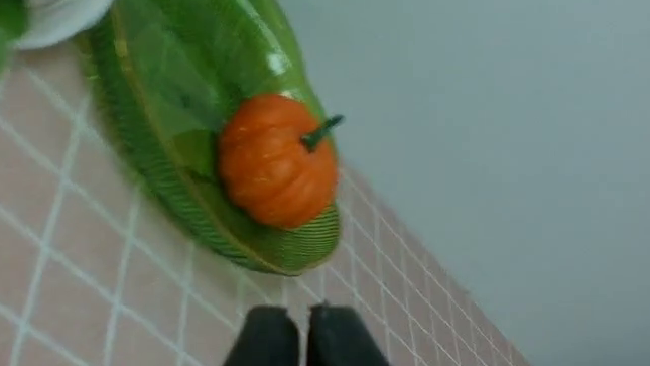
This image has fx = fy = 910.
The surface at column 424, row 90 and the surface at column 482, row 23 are 7.2 centimeters apart.
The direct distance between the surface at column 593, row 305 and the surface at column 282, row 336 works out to 83.5 centimeters.
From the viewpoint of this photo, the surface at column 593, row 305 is 89.1 centimeters away.
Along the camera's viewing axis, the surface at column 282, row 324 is 10.8 centimeters out.
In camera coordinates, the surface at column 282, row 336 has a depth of 10.4 centimeters.
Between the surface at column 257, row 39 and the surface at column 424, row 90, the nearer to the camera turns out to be the surface at column 257, row 39.
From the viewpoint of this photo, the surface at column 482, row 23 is 64.7 centimeters away.
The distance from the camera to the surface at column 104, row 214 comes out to 42.3 centimeters.
